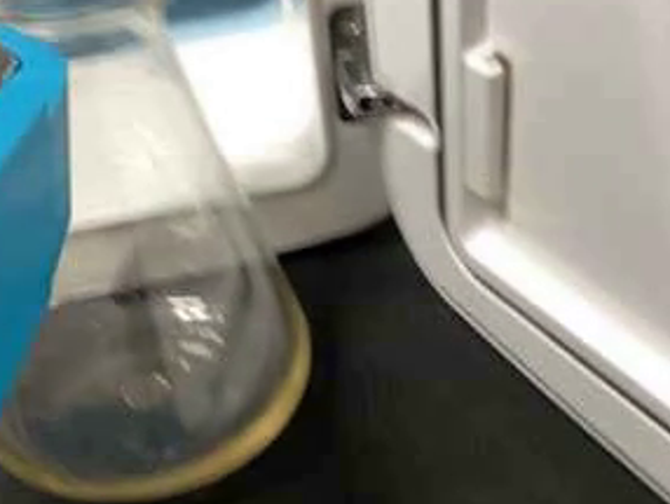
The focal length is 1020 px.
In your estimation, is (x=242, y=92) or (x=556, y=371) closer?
(x=556, y=371)

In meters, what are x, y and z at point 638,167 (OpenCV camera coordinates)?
(0.058, -0.016, 0.193)

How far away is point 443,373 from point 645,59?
11.4cm

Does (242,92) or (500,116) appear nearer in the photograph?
(500,116)

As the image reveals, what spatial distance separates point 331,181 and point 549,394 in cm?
8.3

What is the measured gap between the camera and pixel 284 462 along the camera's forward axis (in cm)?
25.6

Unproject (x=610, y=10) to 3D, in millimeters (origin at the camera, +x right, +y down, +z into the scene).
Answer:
(49, -43, 181)

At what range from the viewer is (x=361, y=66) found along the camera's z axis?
0.826ft

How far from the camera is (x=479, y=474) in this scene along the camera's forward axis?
0.25 meters

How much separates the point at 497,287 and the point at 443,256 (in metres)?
0.02

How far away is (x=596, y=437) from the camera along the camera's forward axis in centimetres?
24.1

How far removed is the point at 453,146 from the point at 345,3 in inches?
1.79

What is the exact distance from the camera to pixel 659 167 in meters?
0.19

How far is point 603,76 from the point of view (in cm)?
19.1

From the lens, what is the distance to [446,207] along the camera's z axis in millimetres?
252

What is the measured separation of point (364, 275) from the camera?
0.979ft

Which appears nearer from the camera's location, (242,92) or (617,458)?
(617,458)

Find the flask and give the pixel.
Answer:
(141, 303)
